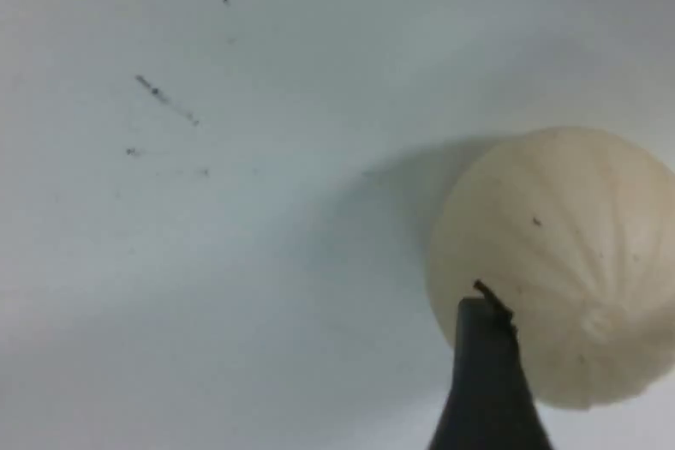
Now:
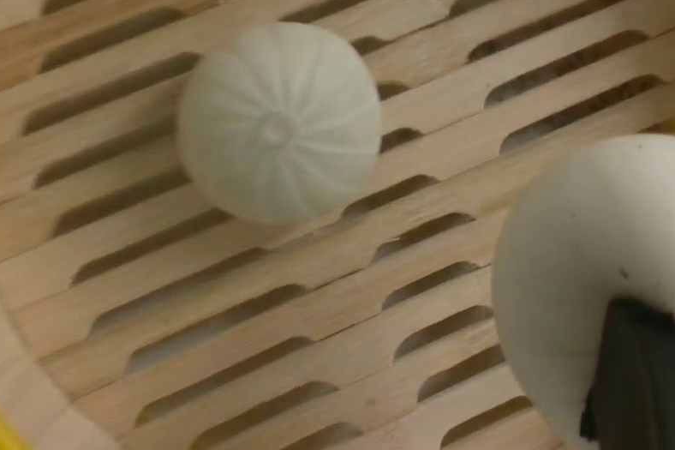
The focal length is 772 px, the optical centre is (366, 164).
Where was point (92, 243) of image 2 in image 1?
out of view
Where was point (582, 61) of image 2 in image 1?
out of view
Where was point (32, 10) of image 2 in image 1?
out of view
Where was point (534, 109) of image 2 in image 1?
out of view
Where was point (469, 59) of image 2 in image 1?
out of view
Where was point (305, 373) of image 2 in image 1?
out of view
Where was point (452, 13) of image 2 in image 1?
out of view
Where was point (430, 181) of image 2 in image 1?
out of view
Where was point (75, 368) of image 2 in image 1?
out of view
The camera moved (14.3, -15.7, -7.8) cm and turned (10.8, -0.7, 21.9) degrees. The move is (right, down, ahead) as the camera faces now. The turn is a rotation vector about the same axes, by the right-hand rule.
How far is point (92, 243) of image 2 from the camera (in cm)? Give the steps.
Match in image 1: out of view, so can't triangulate
Depth by eye ≈ 20.6 cm
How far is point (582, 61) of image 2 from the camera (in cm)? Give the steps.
Match in image 1: out of view, so can't triangulate
Depth by eye ≈ 22.2 cm
